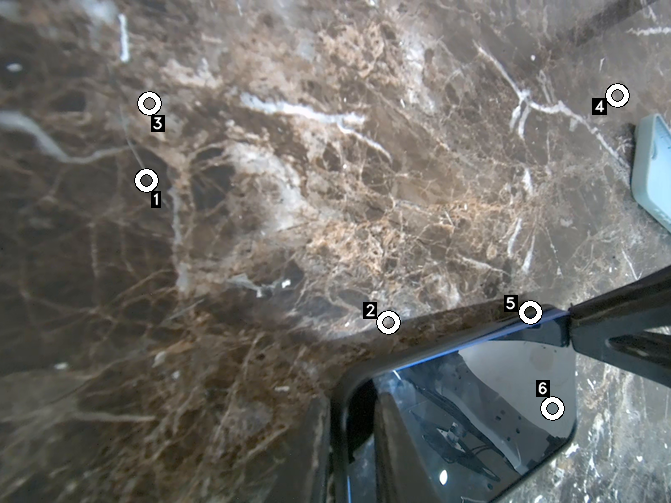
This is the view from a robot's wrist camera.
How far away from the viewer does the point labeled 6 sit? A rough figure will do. roughly 14 centimeters
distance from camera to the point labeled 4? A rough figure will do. roughly 22 centimeters
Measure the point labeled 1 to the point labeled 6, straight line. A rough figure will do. roughly 20 centimeters
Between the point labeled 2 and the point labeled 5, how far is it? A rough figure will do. roughly 9 centimeters
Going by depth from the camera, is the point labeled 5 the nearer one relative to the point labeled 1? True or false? false
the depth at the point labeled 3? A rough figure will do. roughly 8 centimeters
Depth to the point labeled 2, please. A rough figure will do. roughly 11 centimeters
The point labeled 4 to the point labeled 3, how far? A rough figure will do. roughly 33 centimeters
